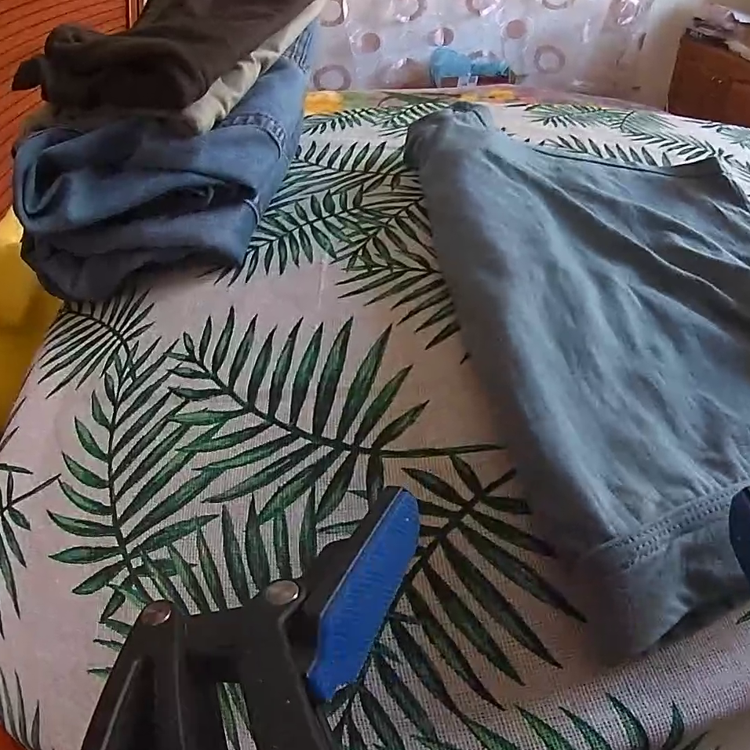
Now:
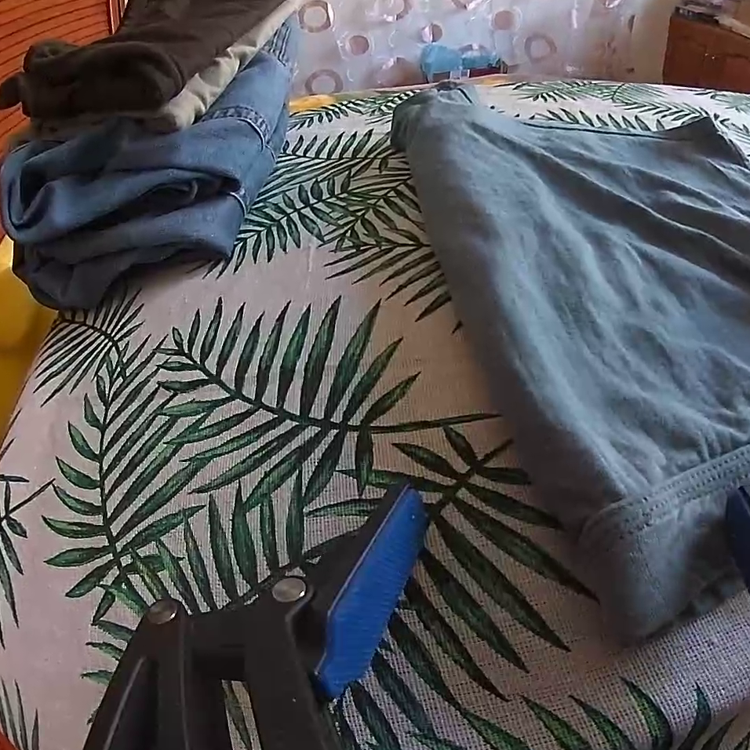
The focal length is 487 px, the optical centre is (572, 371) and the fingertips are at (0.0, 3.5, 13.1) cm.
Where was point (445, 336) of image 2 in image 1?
[454, 366]
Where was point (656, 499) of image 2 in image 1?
[644, 538]
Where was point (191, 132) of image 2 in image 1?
[211, 137]
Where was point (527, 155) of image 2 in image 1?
[538, 187]
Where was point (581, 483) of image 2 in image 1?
[577, 518]
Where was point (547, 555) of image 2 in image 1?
[543, 580]
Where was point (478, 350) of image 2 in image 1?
[485, 383]
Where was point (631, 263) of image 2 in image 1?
[631, 306]
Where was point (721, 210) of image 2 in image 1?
[719, 255]
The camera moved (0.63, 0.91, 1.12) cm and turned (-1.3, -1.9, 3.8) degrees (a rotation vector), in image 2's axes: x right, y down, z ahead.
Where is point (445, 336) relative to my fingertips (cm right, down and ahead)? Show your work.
Same point in image 1: (454, 366)
Lens distortion: small
Corrected for the turn = (454, 366) rotated by (1.3, 1.9, -3.8) degrees = (470, 362)
Disparity in y = 362 - 336 = 26 px
Pixels from centre = 362 - 371 = -9 px
Depth = (focal length * move down - pixels from centre * move ahead) / disparity = (487 * 0.91 - (-9) * 1.12) / 26 = (443.17 - (-10.08)) / 26 = 453.25 / 26 = 17.4 cm
Right of the camera ≈ -4.7 cm
Down from the camera ≈ -1.3 cm
From the fingertips = (right, down, depth) - fingertips = (-4.7, -1.3, 17.4) - (0.0, 3.5, 13.1) = (-4.7, -4.8, 4.3) cm
Is that point where the fingertips would close? no
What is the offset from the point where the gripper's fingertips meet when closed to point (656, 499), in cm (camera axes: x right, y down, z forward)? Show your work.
Same point in image 1: (644, 538)
Lens distortion: too large to triangulate
Estimated depth ≈ 11.2 cm
Right of the camera ≈ 2.0 cm
Down from the camera ≈ 3.1 cm
From the fingertips = (right, down, depth) - fingertips = (2.0, 3.1, 11.2) - (0.0, 3.5, 13.1) = (2.0, -0.4, -1.9) cm
Is that point where the fingertips would close? yes
